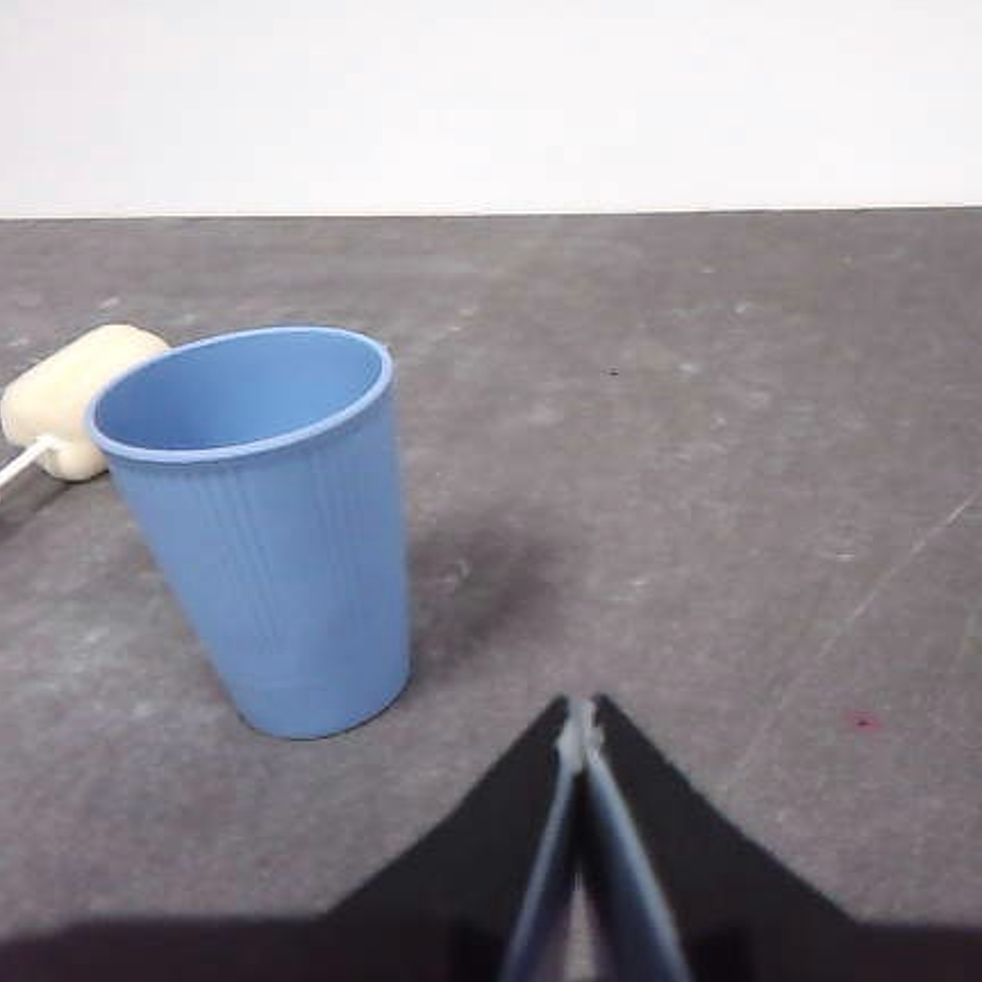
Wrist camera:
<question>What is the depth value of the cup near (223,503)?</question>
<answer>262 millimetres.</answer>
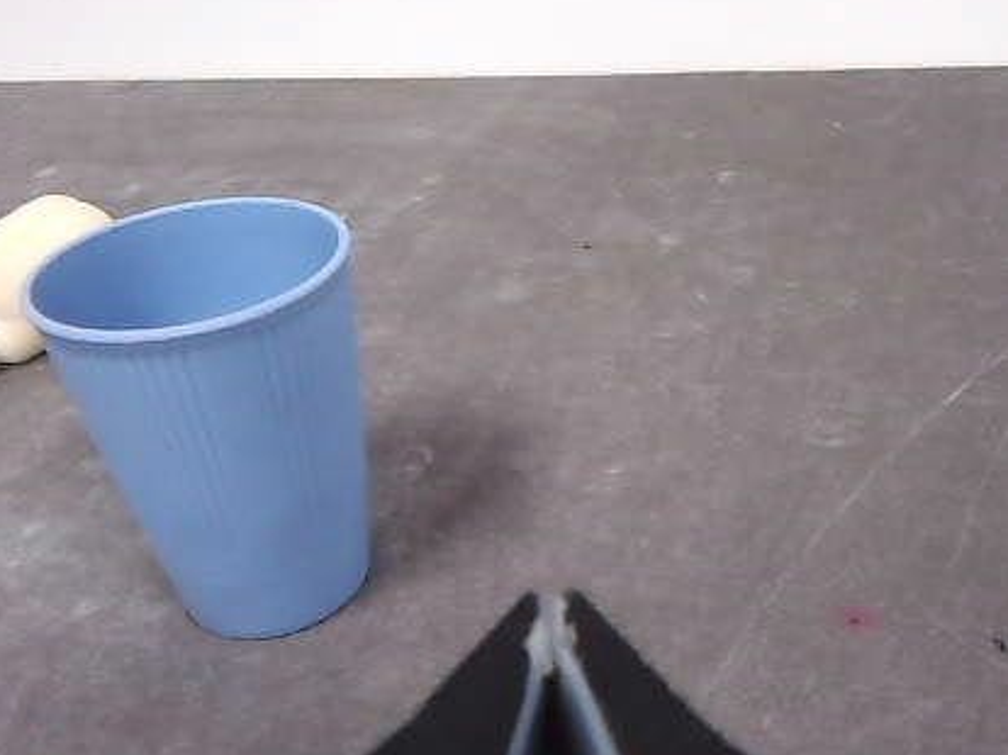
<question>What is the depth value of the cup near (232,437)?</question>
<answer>272 millimetres.</answer>
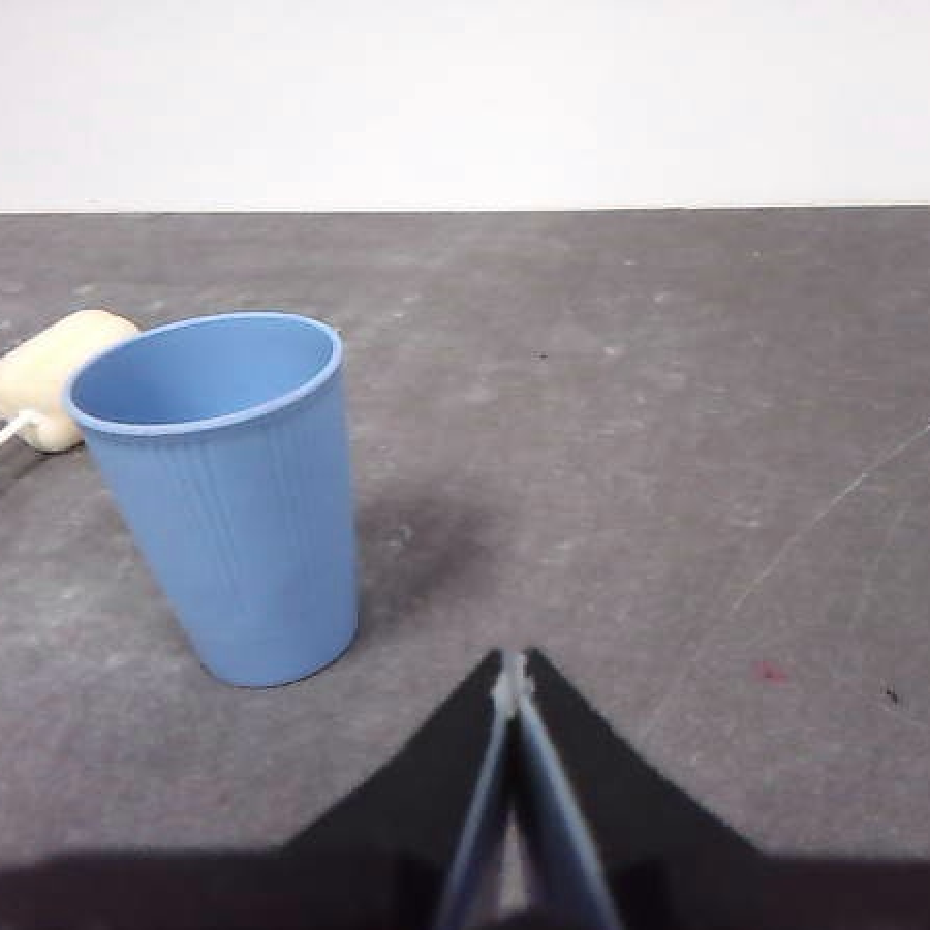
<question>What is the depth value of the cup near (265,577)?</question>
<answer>287 millimetres.</answer>
